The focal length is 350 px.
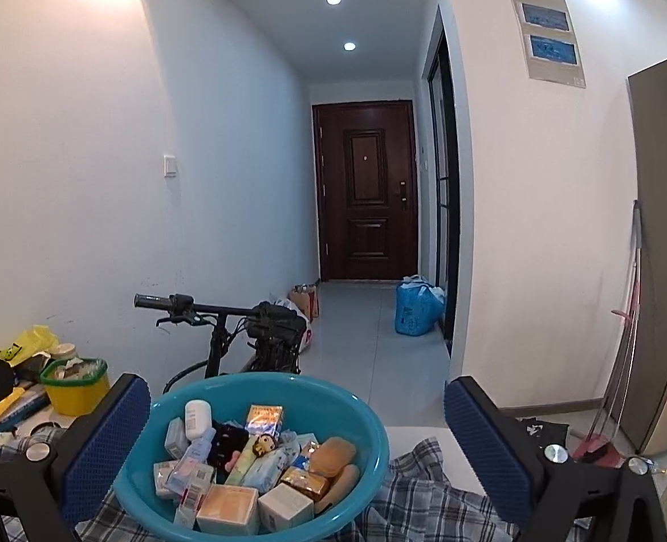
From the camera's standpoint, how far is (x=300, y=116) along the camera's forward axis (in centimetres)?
340.0

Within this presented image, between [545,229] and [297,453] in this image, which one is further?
[545,229]

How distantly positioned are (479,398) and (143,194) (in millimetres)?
1348

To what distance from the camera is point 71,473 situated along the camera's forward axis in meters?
0.054

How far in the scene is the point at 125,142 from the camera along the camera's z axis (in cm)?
102.6

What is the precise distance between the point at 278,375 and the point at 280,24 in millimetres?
2653

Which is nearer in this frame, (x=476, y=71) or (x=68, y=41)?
(x=68, y=41)

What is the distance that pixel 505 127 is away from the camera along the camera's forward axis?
1.290 m

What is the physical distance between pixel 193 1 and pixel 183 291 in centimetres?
149.2

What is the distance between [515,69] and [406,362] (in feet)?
6.112

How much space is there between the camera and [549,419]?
1481mm

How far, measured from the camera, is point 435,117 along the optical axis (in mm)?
2830

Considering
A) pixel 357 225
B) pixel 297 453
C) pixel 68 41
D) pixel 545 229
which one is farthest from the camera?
pixel 357 225

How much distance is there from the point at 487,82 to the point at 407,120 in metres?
2.711

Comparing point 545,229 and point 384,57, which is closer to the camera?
point 545,229

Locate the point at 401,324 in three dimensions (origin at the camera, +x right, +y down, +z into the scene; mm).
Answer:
(551, 426, 2765)

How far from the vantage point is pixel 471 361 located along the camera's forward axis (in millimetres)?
1549

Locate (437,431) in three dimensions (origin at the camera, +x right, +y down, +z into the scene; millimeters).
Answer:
(180, 264, 526)

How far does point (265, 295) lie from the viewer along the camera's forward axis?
248.9cm

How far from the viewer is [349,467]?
1.225 ft

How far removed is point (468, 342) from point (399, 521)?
1.314m

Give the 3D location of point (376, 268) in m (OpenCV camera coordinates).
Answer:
(0.524, -0.035, 4.253)

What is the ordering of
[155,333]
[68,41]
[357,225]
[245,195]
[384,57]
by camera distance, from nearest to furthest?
[68,41] → [155,333] → [245,195] → [384,57] → [357,225]
